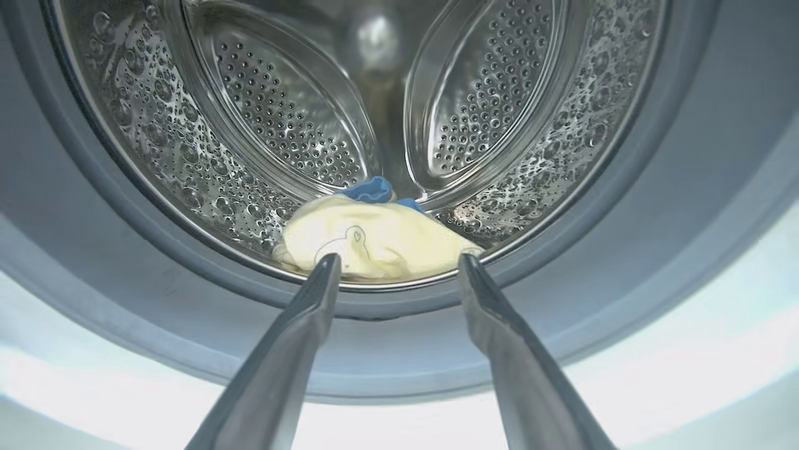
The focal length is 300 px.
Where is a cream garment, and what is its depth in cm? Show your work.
Location: (392, 242)
Endpoints: (373, 278), (385, 203)
Size in pixels = sqrt((385 - 373)^2 + (278 - 203)^2) = 76 px
Physical size ≈ 6.4 cm
Depth = focal length * physical size / size in pixels = 300 * 6.4 / 76 = 25.3 cm
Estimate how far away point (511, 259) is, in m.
0.214
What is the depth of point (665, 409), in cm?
16.5
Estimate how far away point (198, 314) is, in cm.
16.9
